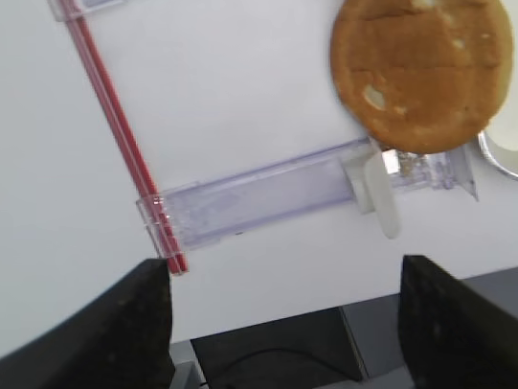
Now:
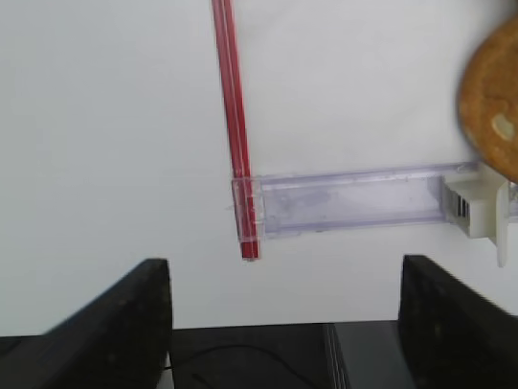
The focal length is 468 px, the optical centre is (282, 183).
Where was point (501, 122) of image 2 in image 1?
[371, 93]
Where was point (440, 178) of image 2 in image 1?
[338, 159]
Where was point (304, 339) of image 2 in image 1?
[330, 331]
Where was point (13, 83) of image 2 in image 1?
out of view
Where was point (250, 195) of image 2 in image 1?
[160, 212]
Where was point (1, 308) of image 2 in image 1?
out of view
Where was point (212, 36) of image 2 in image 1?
[81, 67]
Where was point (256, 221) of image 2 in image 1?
[173, 236]
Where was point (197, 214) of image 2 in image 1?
[116, 240]
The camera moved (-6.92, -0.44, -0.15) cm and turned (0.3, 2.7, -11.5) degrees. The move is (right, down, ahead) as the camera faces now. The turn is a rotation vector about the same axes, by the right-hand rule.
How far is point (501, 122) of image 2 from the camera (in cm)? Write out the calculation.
Same point in image 1: (371, 93)
Lens distortion: small
With the camera's turn undone = (371, 93) rotated by (-0.3, -2.7, 11.5) degrees = (364, 113)
Disparity in x = 364 - 501 = -137 px
Pixels from centre = 364 - 282 = 82 px
Depth = (focal length · move right - pixels from centre · move ahead) / disparity = (468 · (-6.92) - 82 · (-0.15)) / (-137) = (-3238.56 - (-12.3)) / (-137) = -3226.26 / (-137) = 23.5 cm
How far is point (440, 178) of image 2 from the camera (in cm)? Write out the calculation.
Same point in image 1: (338, 159)
Lens distortion: small
With the camera's turn undone = (338, 159) rotated by (-0.3, -2.7, 11.5) degrees = (319, 171)
Disparity in x = 319 - 440 = -121 px
Pixels from centre = 319 - 282 = 37 px
Depth = (focal length · move right - pixels from centre · move ahead) / disparity = (468 · (-6.92) - 37 · (-0.15)) / (-121) = (-3238.56 - (-5.55)) / (-121) = -3233.01 / (-121) = 26.7 cm
